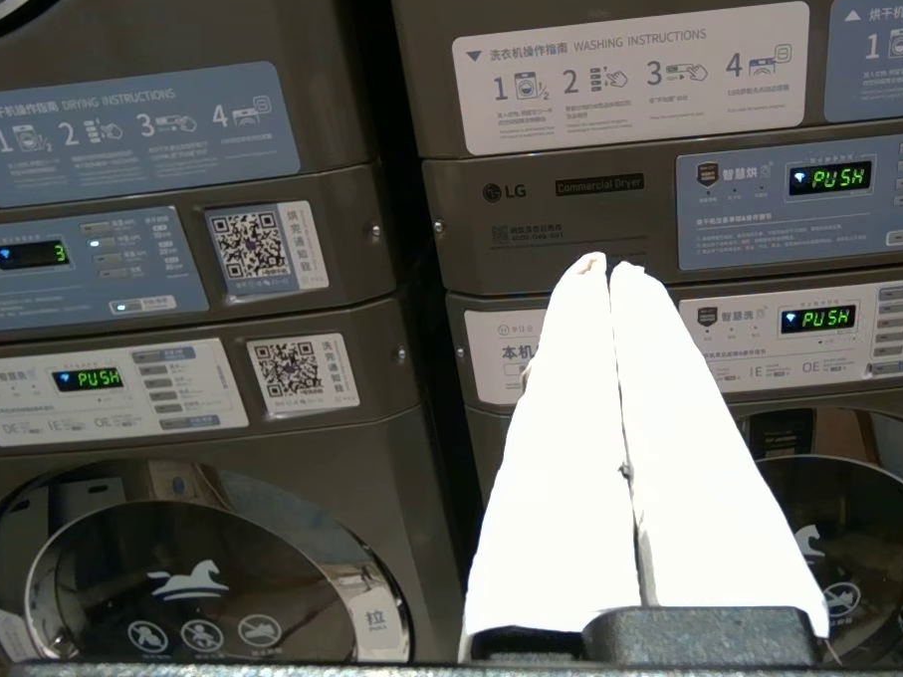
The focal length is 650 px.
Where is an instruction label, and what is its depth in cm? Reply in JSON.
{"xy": [695, 73], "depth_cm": 53.2}
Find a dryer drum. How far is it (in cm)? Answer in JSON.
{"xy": [191, 565], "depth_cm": 80.8}
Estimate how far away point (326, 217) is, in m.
0.611
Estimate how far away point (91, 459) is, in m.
0.717
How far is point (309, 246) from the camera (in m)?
0.619
